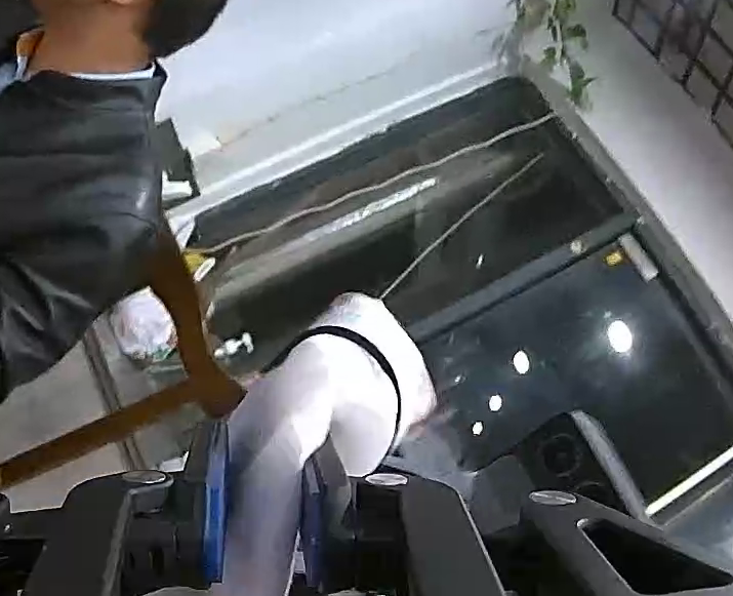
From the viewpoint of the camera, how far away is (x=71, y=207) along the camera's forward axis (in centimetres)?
76.3

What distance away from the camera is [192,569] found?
0.10 meters

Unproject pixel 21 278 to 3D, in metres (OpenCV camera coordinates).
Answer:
(-0.361, -0.019, 0.750)

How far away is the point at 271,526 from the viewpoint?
0.12m

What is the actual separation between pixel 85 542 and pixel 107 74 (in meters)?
0.83

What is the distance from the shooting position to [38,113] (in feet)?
2.52

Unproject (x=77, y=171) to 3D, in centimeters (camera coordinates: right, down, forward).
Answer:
(-30.8, -13.5, 77.4)

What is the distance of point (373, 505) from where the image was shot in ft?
0.35

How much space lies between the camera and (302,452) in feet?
0.42

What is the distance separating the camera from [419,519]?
0.306ft

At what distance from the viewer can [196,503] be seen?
0.335 feet

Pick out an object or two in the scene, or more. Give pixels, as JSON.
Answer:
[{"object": "chair", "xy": [181, 329]}, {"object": "bag", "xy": [323, 424]}]

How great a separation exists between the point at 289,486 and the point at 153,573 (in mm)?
35
